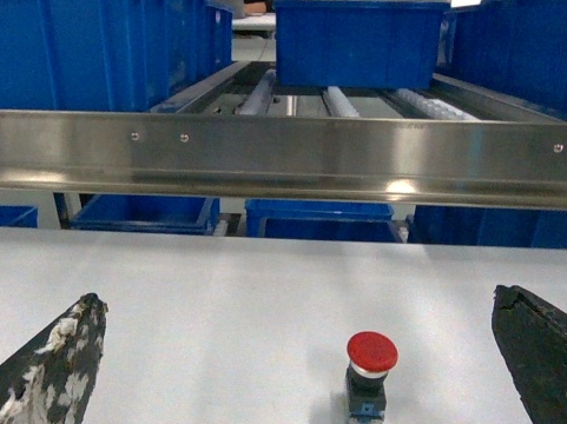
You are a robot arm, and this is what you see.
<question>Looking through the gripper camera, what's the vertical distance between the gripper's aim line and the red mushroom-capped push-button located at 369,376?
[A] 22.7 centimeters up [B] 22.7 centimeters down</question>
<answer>[B]</answer>
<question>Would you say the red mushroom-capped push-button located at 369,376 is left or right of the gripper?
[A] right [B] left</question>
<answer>[A]</answer>
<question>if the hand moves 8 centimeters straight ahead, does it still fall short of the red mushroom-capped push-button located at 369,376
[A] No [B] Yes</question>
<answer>[B]</answer>
